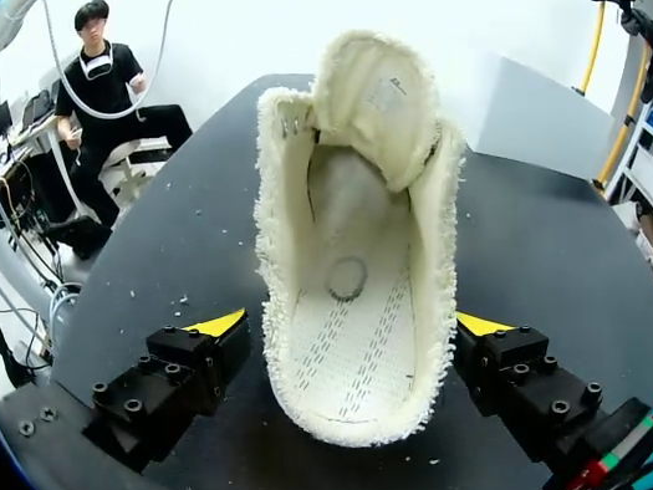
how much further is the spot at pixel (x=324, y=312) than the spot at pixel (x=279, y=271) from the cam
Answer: About 39mm.
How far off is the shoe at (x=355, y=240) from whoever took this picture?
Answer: About 170mm.
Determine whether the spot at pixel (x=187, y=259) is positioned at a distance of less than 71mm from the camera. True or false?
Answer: False.
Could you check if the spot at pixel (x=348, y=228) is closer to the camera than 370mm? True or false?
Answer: True.
